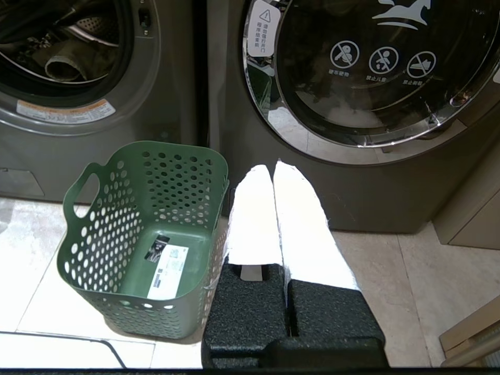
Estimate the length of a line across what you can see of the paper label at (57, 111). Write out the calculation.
Real size ≈ 24.4 cm
Opposite edges: (17, 112), (115, 111)
Size in the image = √((115 − 17)² + (112 − 111)²) = 98 px
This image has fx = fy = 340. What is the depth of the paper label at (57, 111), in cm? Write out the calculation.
Distance = focal length × real size ÷ size in the image = 340 × 24.4 ÷ 98 = 84.7 cm
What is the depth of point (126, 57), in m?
0.720
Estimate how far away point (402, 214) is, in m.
0.965
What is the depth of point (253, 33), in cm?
61.9
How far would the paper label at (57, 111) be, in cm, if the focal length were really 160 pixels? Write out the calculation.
Distance = focal length × real size ÷ size in the image = 160 × 24.4 ÷ 98 = 39.8 cm
